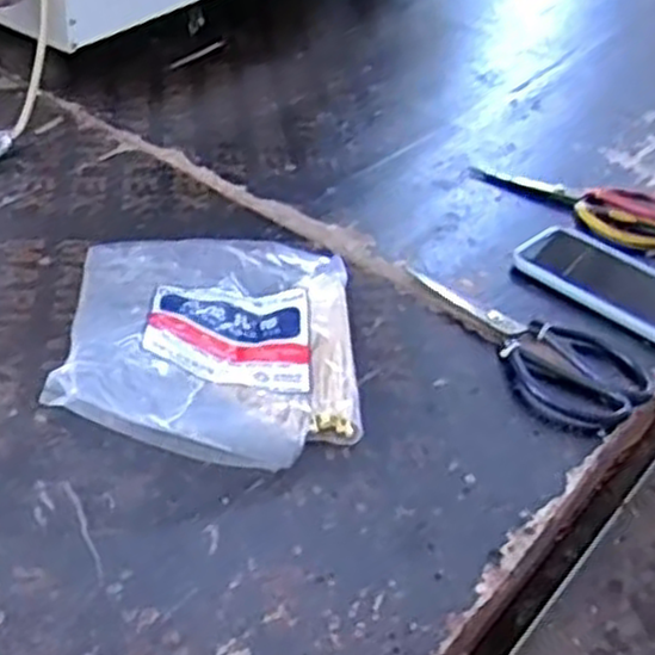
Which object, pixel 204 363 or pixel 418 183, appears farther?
pixel 418 183

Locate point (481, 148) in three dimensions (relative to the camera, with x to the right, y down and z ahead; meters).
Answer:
(0.155, -0.182, 0.953)

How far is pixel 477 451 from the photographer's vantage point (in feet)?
1.976

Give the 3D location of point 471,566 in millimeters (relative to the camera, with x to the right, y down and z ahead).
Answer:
(82, 137, 528)

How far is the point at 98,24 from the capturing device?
0.904 m

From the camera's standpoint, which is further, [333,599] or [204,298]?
[204,298]

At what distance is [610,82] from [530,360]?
0.587 metres

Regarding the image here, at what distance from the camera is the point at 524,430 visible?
622 millimetres

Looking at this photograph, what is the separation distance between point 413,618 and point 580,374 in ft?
0.814

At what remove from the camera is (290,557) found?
1.687 ft

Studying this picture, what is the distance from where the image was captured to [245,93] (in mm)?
991

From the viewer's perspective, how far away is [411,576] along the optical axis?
1.688 ft

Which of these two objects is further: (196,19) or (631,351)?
(196,19)

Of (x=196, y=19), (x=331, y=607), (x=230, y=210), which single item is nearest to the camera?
(x=331, y=607)

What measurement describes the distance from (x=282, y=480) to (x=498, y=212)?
0.393 m

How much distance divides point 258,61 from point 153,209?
0.364 metres

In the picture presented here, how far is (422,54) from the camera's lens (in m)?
1.149

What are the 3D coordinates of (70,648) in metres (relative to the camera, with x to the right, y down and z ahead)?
(-0.133, 0.167, 0.451)

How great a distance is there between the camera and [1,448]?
1.788 ft

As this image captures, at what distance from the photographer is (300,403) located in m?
0.594

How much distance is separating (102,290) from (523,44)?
79.0cm

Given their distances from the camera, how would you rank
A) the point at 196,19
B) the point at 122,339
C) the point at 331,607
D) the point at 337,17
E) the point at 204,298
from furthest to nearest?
1. the point at 337,17
2. the point at 196,19
3. the point at 204,298
4. the point at 122,339
5. the point at 331,607

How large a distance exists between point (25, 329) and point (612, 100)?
0.754 m
